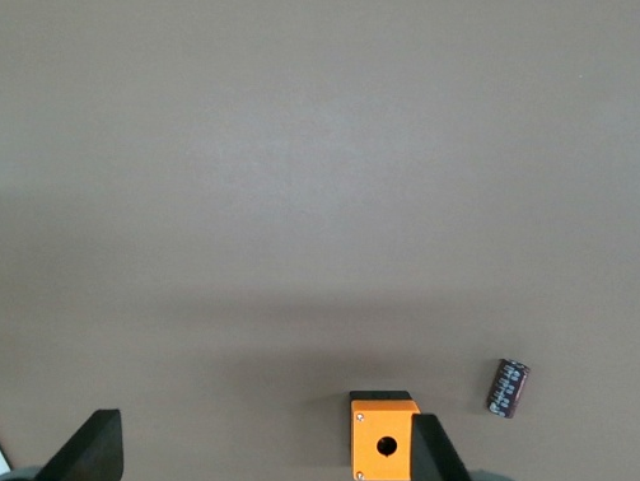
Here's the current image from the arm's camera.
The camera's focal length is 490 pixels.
the cube at <382, 440> depth (from camera):
21.0 inches
viewer distance to the spot at <452, 124>:
22.5 inches
the spot at <468, 354> range from camera:
23.2 inches
camera depth of the spot at <5, 26>:
21.8 inches
lens-to-spot at <629, 41> distance:
22.5 inches
the spot at <140, 15> distance from viewpoint:
21.9 inches
camera depth of the spot at <266, 339>:
22.9 inches
the spot at <146, 34> observed depth:
22.0 inches
